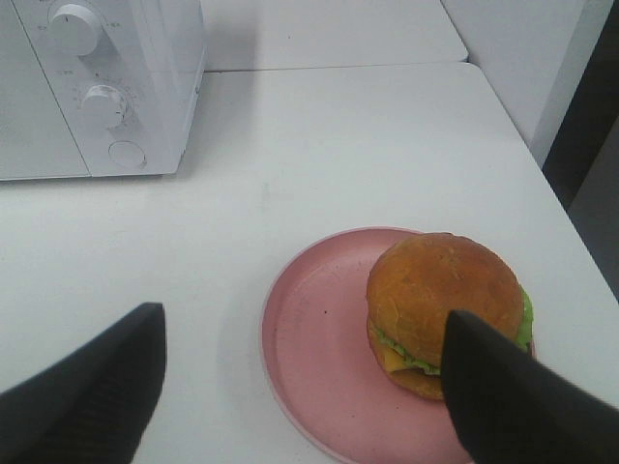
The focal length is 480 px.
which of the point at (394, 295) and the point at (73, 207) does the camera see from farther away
the point at (73, 207)
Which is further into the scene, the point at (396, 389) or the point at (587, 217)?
the point at (587, 217)
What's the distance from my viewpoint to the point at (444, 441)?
336 mm
